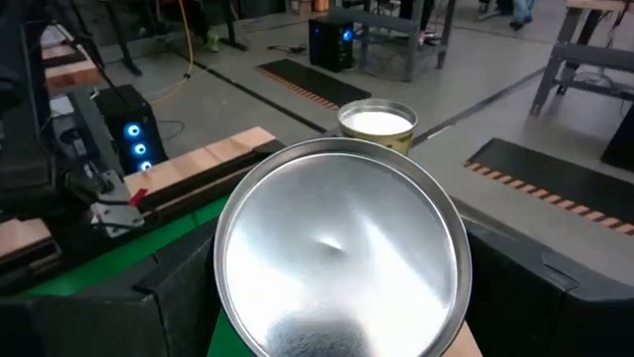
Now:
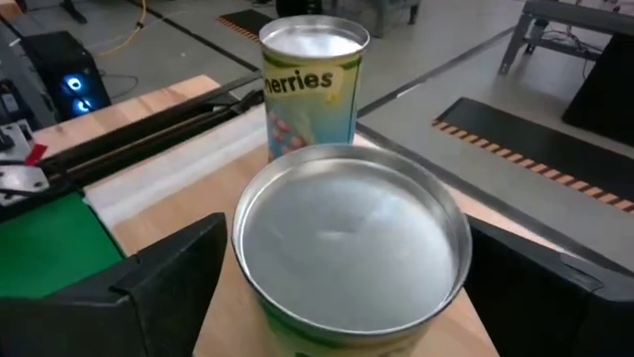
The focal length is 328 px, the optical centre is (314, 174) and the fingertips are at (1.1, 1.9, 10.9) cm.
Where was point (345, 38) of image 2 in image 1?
[398, 116]
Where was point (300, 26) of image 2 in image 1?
[365, 106]
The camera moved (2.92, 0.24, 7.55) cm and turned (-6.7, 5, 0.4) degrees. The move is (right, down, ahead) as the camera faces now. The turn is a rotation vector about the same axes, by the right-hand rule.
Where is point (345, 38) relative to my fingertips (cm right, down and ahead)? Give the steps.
In image 1: (398, 116)
Lens distortion: small
Corrected for the turn = (398, 116) rotated by (6.7, -5, -0.4) degrees = (369, 76)
Shift in y = 76 − 38 = 38 px
Pixels from centre = 76 − 174 = -98 px
Depth = (focal length × move down − pixels from centre × move ahead) ÷ shift = (328 × 0.24 − (-98) × 7.55) ÷ 38 = (78.72 − (-739.9)) ÷ 38 = 818.62 ÷ 38 = 21.5 cm
Right of the camera = (x − centre x) × depth ÷ focal length = (345 − 314) × 21.5 ÷ 328 = 2.0 cm
Down from the camera = (y − centre y) × depth ÷ focal length = (38 − 174) × 21.5 ÷ 328 = -8.9 cm
Offset = (right, down, depth) − fingertips = (2.0, -8.9, 21.5) − (1.1, 1.9, 10.9) = (0.9, -10.8, 10.6) cm
Is that point where the fingertips would close? no
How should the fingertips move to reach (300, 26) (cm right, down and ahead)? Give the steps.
In image 1: (365, 106)
Lens distortion: small
Corrected for the turn = (365, 106) rotated by (6.7, -5, -0.4) degrees = (337, 65)
Shift in y = 65 − 26 = 39 px
Pixels from centre = 65 − 174 = -109 px
Depth = (focal length × move down − pixels from centre × move ahead) ÷ shift = (328 × 0.24 − (-109) × 7.55) ÷ 39 = (78.72 − (-822.95)) ÷ 39 = 901.67 ÷ 39 = 23.1 cm
Right of the camera = (x − centre x) × depth ÷ focal length = (300 − 314) × 23.1 ÷ 328 = -1.0 cm
Down from the camera = (y − centre y) × depth ÷ focal length = (26 − 174) × 23.1 ÷ 328 = -10.4 cm
Offset = (right, down, depth) − fingertips = (-1.0, -10.4, 23.1) − (1.1, 1.9, 10.9) = (-2.1, -12.3, 12.2) cm
Is that point where the fingertips would close? no
